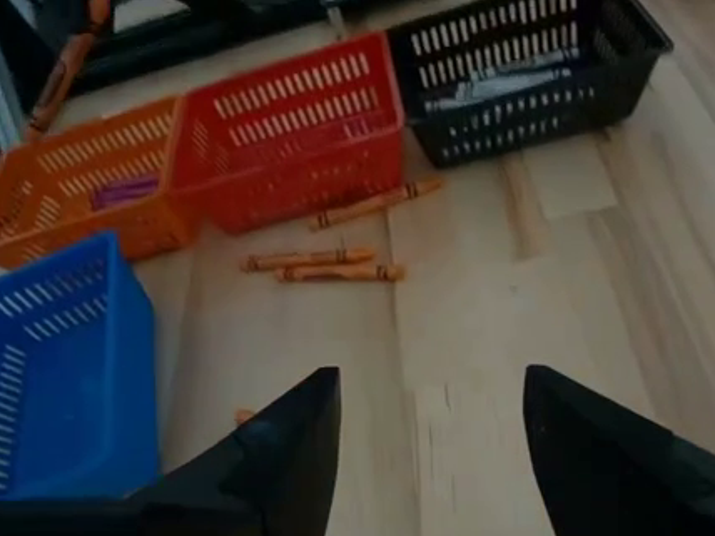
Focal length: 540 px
Toward the orange crayon near <356, 254>, how far does the red basket near <323, 124> need to go in each camera direction: left/right, up/down, forward/back?
A) left: 30 mm / up: 106 mm / back: 84 mm
B) right: 30 mm / up: 106 mm / back: 84 mm
C) right: 30 mm / down: 106 mm / back: 84 mm
D) left: 30 mm / down: 106 mm / back: 84 mm
C
which way should the gripper go, right or left, to line up with the black basket near <590, 34>?
A) left
B) right
B
Does the distance from the fingertips to the orange-brown crayon near <420, 187>, in a straight line, come to more than 100 mm?
A) Yes
B) No
A
The direction from the black basket near <590, 34> to the red basket near <323, 124> in the image: down or up?
A) down
B) up
A
